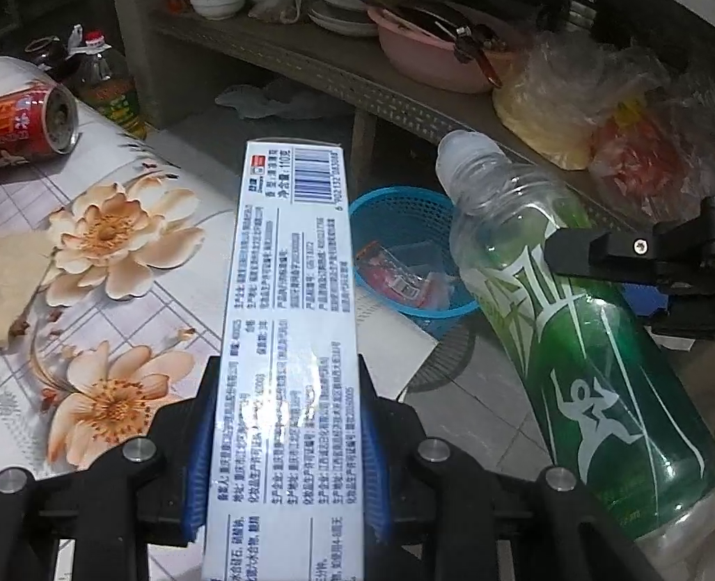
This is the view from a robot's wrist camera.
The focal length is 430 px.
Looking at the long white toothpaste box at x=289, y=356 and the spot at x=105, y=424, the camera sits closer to the long white toothpaste box at x=289, y=356.
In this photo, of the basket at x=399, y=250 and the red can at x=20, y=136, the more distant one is the basket.
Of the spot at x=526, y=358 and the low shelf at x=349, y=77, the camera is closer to the spot at x=526, y=358.
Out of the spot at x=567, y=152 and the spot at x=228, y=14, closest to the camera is the spot at x=567, y=152.
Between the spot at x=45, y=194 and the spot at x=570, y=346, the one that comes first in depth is the spot at x=570, y=346.
